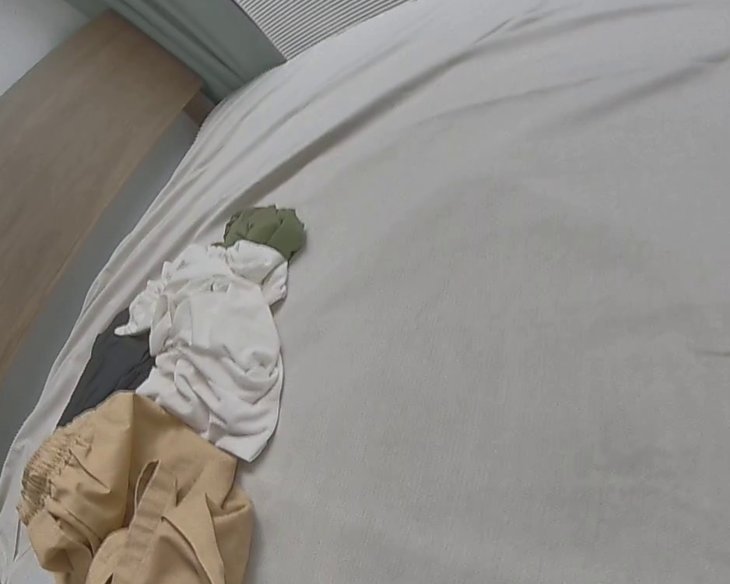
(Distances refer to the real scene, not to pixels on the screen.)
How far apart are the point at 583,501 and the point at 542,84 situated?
1.332ft

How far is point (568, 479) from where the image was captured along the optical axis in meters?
0.191

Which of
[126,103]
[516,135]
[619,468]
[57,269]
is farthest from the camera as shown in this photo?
[126,103]

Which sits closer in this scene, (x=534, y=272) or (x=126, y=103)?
(x=534, y=272)

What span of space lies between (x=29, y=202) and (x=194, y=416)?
2.647 feet

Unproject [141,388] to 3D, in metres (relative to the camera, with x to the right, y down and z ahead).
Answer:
(-0.225, 0.090, 0.359)

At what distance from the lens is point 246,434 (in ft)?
0.995

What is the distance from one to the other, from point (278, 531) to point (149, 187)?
3.676 ft

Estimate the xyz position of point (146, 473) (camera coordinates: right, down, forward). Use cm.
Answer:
(-16.0, 12.9, 24.8)

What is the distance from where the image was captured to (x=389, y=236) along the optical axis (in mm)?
387

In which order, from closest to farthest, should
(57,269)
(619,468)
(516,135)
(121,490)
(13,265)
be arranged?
(619,468) < (121,490) < (516,135) < (13,265) < (57,269)

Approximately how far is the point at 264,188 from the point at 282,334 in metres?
0.298

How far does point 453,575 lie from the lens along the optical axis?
0.182 metres

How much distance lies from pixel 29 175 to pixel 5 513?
767 mm

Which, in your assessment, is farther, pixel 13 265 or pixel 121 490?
pixel 13 265

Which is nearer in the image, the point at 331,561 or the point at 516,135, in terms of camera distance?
the point at 331,561

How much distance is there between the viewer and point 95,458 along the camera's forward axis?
261 mm

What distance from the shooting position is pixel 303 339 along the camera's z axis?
36.1 centimetres

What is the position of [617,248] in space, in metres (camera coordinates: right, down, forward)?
(0.167, -0.036, 0.264)

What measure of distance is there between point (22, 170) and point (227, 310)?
822 millimetres

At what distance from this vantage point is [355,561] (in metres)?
0.209

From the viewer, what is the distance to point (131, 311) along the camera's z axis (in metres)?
0.511

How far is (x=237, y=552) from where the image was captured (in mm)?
217
